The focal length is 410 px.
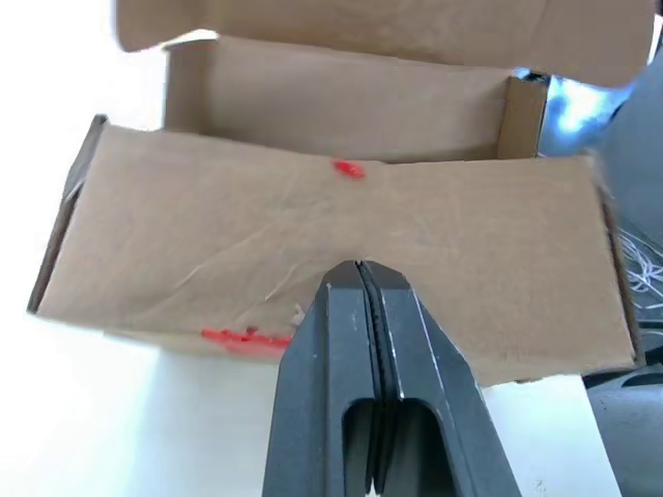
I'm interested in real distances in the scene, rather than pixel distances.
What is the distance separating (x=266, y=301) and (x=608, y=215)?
10.2cm

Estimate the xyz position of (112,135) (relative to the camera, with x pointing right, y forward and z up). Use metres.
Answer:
(-0.064, 0.119, 0.034)

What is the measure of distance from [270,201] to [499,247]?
0.212 ft

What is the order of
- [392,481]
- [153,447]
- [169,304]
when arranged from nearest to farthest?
[392,481] → [169,304] → [153,447]

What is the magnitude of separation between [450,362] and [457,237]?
5.5cm

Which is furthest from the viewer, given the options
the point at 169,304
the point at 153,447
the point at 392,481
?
the point at 153,447

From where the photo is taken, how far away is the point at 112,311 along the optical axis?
0.323ft

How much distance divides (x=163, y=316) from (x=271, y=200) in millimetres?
42

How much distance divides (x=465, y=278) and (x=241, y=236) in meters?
0.060

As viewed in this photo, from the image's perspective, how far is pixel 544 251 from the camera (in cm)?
11.2

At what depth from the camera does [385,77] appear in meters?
0.167

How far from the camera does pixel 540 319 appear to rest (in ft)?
0.343

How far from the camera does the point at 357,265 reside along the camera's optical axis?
93 millimetres

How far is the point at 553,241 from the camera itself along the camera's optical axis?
114mm

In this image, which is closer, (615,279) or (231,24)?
(615,279)

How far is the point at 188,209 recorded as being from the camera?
11.2 cm

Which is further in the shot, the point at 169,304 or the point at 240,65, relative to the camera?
the point at 240,65

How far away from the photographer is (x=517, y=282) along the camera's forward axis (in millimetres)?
107

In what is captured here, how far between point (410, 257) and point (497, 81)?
0.107 meters

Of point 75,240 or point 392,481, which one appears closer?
point 392,481

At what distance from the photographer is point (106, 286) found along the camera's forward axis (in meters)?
0.101

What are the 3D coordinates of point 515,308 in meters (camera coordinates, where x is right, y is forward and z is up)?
(0.048, 0.105, -0.015)

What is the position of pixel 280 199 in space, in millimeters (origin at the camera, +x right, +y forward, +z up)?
(-14, 116, 14)
